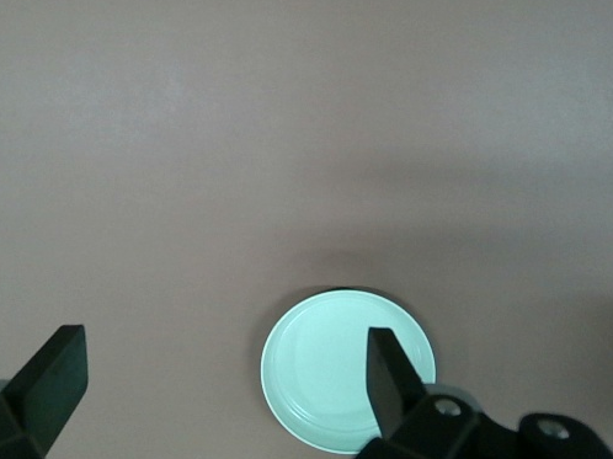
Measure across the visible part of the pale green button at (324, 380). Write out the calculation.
Actual size ≈ 18.8 cm
Edges: (281, 422), (402, 307)
Apparent size = √((402 − 281)² + (422 − 307)²) = 167 px
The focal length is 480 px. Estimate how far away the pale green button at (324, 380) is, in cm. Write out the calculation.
Depth = focal length × actual size / apparent size = 480 × 18.8 / 167 = 54.0 cm
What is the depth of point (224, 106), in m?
0.53
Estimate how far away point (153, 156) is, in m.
0.54
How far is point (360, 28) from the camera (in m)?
0.52
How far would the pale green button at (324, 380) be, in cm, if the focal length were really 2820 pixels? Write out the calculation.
Depth = focal length × actual size / apparent size = 2820 × 18.8 / 167 = 317.5 cm
